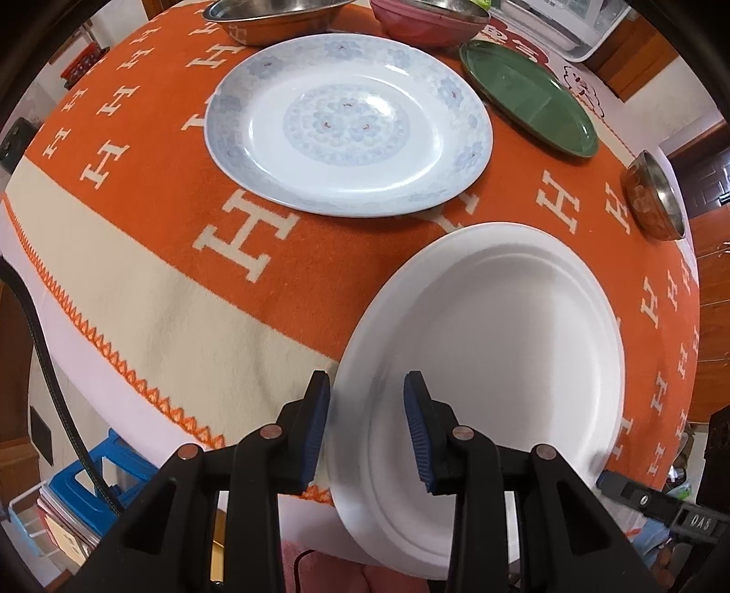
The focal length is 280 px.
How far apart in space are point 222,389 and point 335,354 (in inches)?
2.49

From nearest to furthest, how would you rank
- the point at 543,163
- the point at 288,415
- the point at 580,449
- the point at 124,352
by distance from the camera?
the point at 288,415 → the point at 124,352 → the point at 580,449 → the point at 543,163

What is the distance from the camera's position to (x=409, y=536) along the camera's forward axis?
11.1 cm

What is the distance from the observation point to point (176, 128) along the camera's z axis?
14.4 centimetres

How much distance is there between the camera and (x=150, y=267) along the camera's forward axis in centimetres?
13.1

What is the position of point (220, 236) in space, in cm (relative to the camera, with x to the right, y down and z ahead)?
(-8.0, -4.1, 13.9)

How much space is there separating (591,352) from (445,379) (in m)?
0.13

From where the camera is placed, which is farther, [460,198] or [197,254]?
[460,198]

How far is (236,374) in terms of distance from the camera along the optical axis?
0.13m

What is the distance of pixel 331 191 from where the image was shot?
5.70 inches

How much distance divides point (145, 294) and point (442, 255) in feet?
0.55

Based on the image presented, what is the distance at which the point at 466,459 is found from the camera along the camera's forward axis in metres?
0.07

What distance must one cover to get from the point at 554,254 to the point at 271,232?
17.1 cm

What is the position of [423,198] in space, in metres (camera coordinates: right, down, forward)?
(0.031, -0.057, 0.134)

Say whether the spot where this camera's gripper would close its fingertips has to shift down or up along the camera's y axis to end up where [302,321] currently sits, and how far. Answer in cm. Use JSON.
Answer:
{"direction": "up", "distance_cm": 2.9}

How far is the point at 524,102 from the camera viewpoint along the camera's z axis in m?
0.19

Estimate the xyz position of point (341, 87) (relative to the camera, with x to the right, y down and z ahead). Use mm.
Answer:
(-16, -162, 157)

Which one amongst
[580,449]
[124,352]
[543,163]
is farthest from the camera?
[543,163]

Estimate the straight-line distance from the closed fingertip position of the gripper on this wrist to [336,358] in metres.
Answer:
0.02

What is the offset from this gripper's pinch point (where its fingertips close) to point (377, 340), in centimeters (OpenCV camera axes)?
(0.7, -2.2, -0.9)

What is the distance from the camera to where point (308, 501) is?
127 millimetres

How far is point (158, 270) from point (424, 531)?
21.2 cm

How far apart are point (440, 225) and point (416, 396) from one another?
4.06 inches

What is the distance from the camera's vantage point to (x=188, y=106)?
14.7 centimetres

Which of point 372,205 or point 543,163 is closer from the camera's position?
point 372,205

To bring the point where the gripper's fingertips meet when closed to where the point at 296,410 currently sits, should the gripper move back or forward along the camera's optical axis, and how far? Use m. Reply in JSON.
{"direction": "back", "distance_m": 0.042}

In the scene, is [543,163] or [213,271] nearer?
[213,271]
